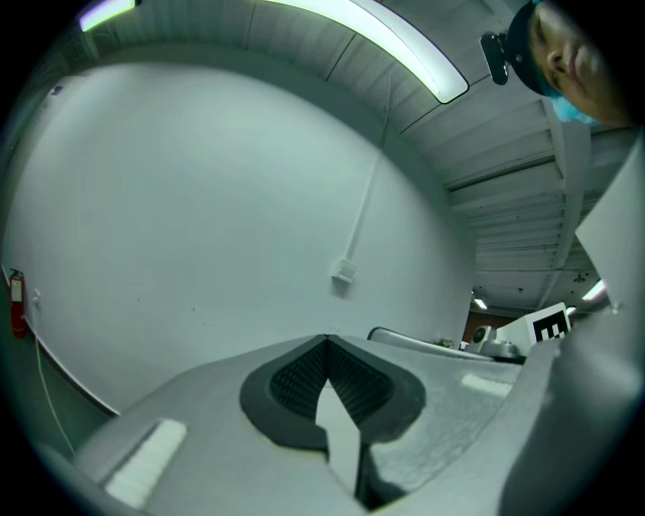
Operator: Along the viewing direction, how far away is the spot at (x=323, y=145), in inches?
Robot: That's 26.1 in.
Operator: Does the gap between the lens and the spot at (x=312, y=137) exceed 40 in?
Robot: no
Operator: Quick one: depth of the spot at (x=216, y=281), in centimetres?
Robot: About 47.2 cm from the camera.
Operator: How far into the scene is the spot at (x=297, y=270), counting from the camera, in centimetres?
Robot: About 59.1 cm.
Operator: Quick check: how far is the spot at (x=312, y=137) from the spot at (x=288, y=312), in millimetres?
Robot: roughly 829 mm
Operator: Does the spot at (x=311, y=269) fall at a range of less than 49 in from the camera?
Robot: yes
